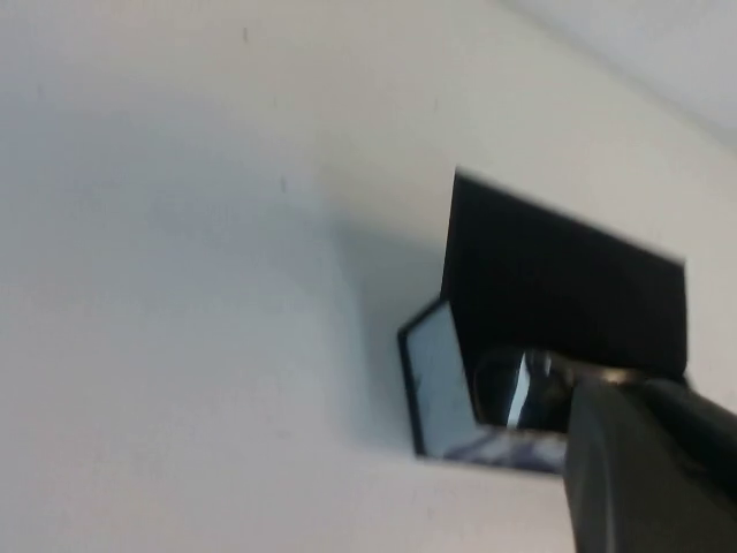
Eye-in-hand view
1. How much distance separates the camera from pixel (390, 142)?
approx. 385 mm
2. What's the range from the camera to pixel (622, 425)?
approx. 92 mm
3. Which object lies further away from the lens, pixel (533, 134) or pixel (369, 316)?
pixel (533, 134)
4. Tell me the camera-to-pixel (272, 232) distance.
approx. 308 mm
